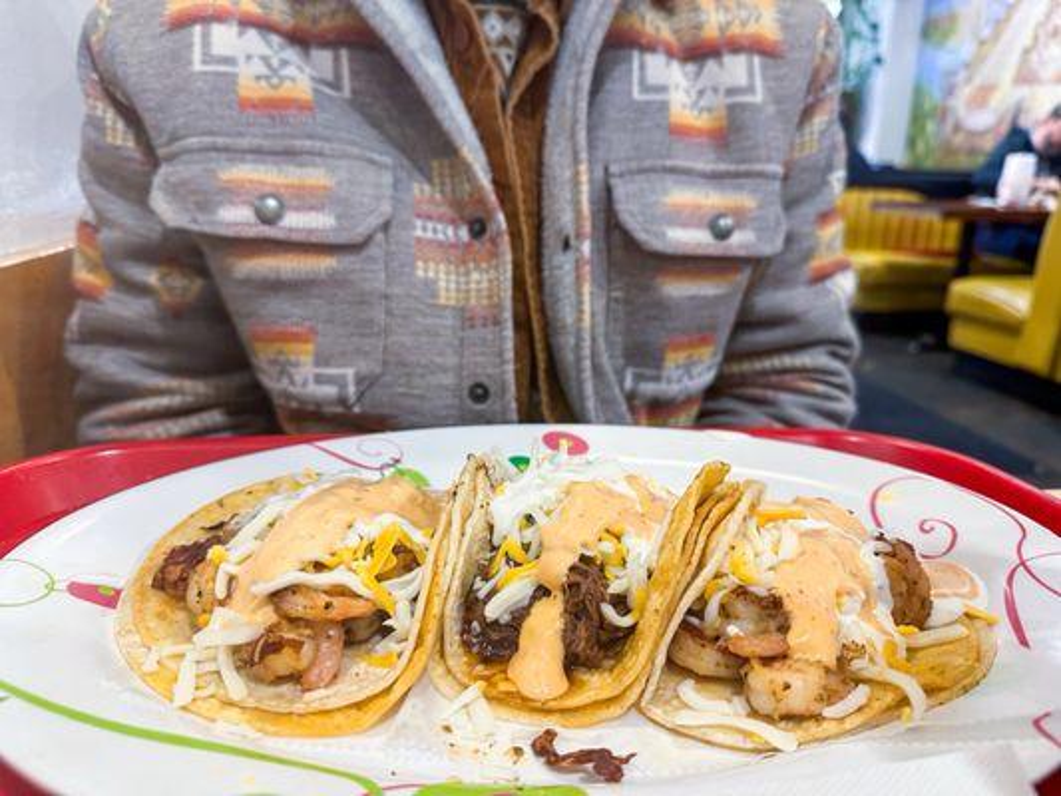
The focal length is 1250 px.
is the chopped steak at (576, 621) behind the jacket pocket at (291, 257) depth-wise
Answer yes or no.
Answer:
no
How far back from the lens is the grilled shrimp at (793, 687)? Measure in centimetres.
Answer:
46.6 centimetres
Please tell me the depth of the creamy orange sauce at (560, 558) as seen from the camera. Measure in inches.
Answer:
19.9 inches
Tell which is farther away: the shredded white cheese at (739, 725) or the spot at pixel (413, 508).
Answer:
the spot at pixel (413, 508)
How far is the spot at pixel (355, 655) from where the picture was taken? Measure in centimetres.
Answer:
50.7 centimetres
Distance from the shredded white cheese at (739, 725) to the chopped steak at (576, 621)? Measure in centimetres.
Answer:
7.4 centimetres
